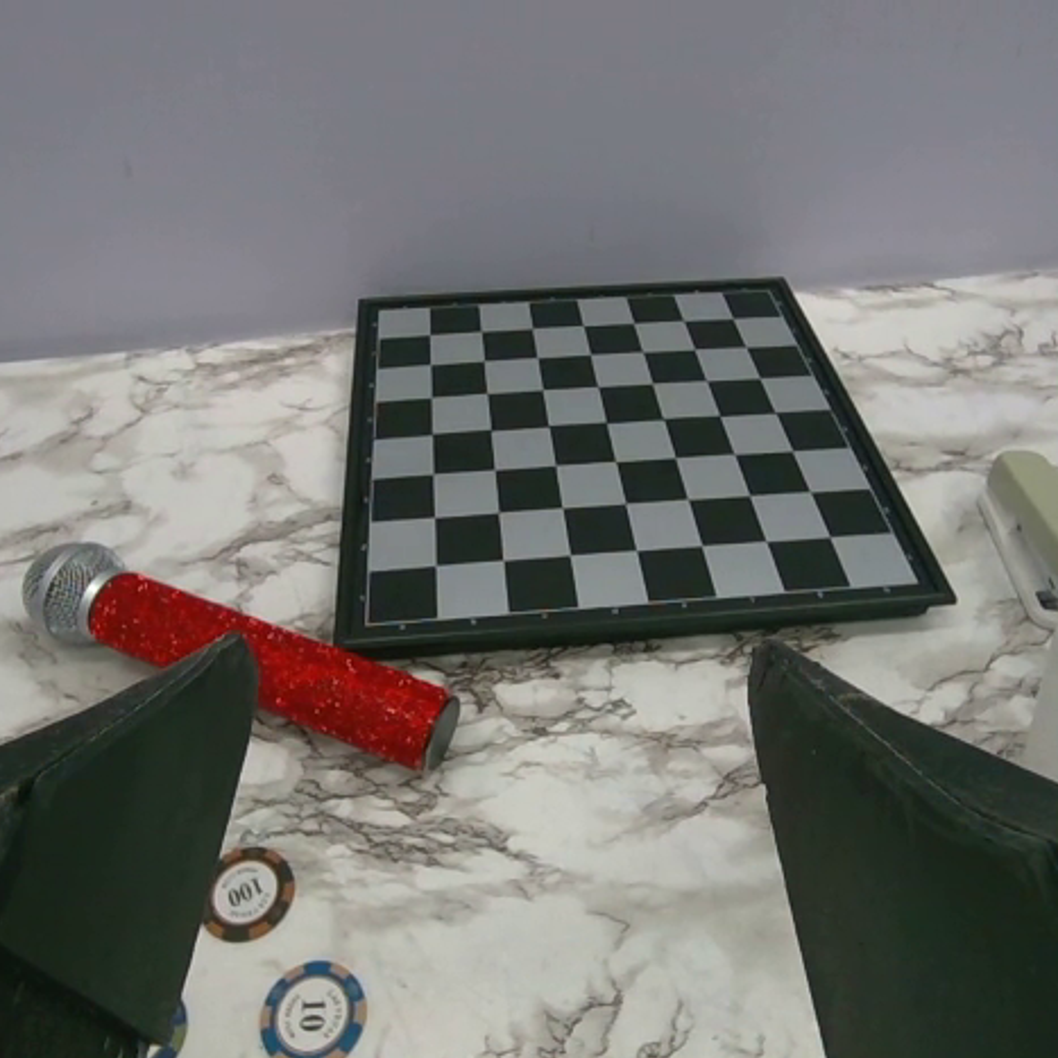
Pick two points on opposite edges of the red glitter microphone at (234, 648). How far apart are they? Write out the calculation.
Real span ≈ 22.5 cm
Edge pixels: (28, 573), (454, 729)
Span in pixels = sqrt((454 - 28)^2 + (729 - 573)^2) = 454 px
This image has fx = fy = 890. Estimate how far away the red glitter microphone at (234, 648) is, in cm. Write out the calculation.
Distance = focal length * real span / span in pixels = 890 * 22.5 / 454 = 44.1 cm
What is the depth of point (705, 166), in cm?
61.6
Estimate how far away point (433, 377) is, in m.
0.582
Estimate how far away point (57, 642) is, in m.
0.461
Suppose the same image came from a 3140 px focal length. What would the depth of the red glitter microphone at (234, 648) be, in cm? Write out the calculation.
Distance = focal length * real span / span in pixels = 3140 * 22.5 / 454 = 155.6 cm
